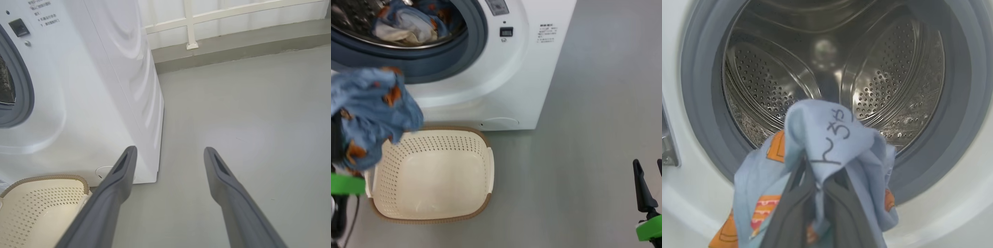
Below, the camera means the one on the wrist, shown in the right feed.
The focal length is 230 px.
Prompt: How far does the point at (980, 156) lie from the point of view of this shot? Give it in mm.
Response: 295 millimetres

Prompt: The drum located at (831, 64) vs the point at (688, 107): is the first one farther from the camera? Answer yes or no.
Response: yes

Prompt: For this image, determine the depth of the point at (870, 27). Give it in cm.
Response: 54.1 centimetres

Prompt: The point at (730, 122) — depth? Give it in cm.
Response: 30.1 centimetres

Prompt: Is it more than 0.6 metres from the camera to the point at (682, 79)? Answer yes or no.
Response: no

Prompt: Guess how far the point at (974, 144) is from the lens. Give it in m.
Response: 0.289 metres

